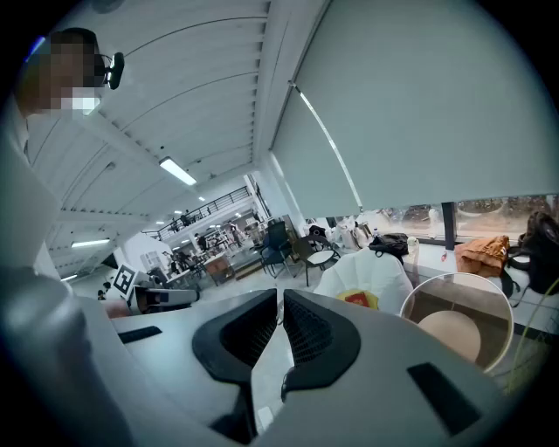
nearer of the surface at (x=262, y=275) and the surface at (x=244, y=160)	the surface at (x=262, y=275)
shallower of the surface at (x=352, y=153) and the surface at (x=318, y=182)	the surface at (x=352, y=153)
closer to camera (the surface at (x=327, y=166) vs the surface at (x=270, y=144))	the surface at (x=327, y=166)
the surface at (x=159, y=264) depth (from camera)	370 centimetres
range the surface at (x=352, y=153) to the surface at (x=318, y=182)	77 centimetres
